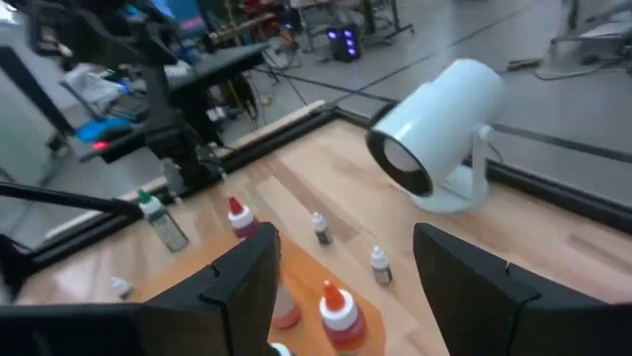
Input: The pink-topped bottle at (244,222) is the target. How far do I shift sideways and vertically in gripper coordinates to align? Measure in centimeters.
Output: 10.0 cm left, 13.0 cm down
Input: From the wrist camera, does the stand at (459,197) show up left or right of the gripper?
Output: right
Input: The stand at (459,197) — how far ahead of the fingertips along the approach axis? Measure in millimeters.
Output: 302 mm
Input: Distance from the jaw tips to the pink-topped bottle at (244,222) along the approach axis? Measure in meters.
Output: 0.251 m
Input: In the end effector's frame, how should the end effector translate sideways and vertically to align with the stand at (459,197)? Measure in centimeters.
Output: 18.2 cm right, 11.8 cm down
